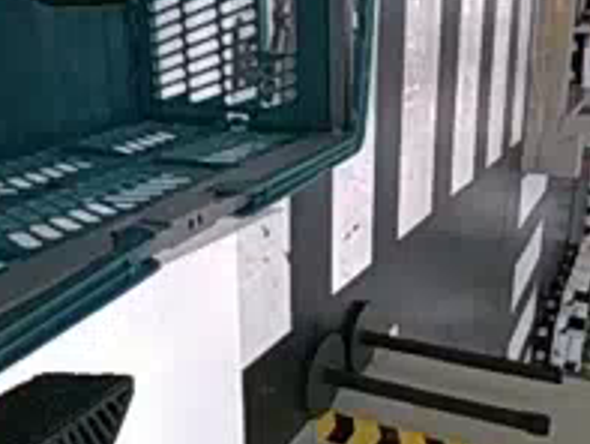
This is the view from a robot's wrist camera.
Say how far the surface at (226, 430) is from the surface at (366, 334). 2.33 metres
Say how far the surface at (112, 325) is from the surface at (214, 310). 0.11 metres
Say how far the surface at (519, 397) is from the surface at (531, 58). 4.08 metres
